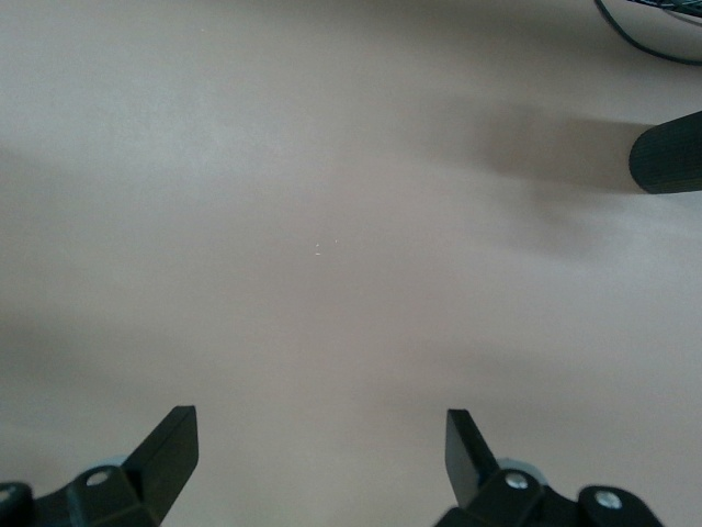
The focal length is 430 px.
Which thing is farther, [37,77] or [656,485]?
[656,485]

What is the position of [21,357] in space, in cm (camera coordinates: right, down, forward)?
(-48.4, 13.4, 61.3)

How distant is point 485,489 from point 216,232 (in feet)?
1.81

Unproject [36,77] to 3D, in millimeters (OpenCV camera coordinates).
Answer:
(-433, -257, 575)

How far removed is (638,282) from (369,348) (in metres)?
0.40

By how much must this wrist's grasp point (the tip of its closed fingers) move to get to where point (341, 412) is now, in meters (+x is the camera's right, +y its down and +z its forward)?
(-0.007, 0.157, 0.462)

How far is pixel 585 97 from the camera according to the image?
0.58 metres

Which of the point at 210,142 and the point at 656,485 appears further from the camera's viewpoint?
the point at 656,485

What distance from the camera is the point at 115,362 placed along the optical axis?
61.5cm

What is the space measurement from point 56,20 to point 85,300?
38.3cm

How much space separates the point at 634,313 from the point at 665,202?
164 millimetres

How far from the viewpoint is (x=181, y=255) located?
1.972 feet

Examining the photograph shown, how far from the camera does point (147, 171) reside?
0.59 meters

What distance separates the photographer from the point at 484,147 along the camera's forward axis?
59.0 cm

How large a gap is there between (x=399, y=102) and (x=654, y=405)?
58.3cm

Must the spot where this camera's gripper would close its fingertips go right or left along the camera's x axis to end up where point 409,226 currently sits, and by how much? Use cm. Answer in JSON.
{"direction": "right", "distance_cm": 9.0}

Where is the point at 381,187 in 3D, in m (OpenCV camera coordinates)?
(0.038, -0.109, 0.594)

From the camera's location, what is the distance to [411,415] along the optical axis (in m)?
0.63

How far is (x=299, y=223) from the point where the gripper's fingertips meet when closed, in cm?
45.5

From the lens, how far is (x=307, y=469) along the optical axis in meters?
0.63

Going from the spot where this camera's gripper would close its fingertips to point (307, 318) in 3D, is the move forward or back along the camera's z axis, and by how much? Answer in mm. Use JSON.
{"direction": "forward", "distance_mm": 448}

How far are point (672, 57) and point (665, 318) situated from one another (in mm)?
367

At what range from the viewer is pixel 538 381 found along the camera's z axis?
62.3 centimetres

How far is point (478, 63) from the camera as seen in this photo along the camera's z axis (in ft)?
1.90
